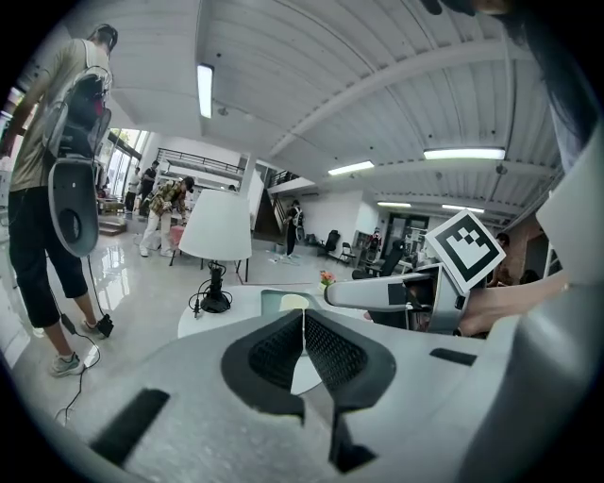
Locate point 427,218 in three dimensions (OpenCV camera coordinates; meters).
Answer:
(4.738, -0.851, 4.441)

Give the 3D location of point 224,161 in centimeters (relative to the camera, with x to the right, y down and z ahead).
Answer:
(-242.7, -242.2, 373.2)

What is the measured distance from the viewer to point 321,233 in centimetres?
527.1

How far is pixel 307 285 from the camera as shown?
2372 mm

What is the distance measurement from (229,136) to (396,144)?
369.6 cm

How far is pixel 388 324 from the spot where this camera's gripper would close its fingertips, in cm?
7.8

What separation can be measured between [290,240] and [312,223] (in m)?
1.965

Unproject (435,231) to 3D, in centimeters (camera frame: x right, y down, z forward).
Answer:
(12.5, -0.9, 10.7)

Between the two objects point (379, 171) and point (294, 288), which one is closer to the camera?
point (294, 288)

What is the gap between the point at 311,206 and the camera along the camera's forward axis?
17.965ft

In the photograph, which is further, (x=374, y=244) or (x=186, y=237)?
(x=374, y=244)

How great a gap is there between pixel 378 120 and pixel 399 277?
8.653 feet

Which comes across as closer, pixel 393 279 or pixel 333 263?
pixel 393 279

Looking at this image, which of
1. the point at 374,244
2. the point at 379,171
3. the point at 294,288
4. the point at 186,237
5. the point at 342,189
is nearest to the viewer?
the point at 186,237

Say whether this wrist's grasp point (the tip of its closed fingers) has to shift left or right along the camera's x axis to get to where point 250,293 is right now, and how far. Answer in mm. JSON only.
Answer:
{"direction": "left", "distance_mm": 224}

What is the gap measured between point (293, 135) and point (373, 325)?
10.463 ft

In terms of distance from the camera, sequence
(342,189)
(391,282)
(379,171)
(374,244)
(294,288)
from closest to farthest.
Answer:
(391,282) → (294,288) → (379,171) → (374,244) → (342,189)

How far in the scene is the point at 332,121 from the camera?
196.1 centimetres

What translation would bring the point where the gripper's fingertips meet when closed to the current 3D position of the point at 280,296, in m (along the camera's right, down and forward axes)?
(-0.104, 0.187, 0.472)

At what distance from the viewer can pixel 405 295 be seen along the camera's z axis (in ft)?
0.345

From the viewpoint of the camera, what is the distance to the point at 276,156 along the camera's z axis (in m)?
3.632

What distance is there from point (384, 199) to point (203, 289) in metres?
5.428

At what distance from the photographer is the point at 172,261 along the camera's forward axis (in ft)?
5.499

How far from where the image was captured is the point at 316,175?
439.7cm

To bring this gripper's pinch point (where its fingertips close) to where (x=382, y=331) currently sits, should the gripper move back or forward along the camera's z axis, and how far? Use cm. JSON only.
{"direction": "back", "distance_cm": 4.7}

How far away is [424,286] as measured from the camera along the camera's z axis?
0.102 metres

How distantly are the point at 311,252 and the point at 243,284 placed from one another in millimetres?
3261
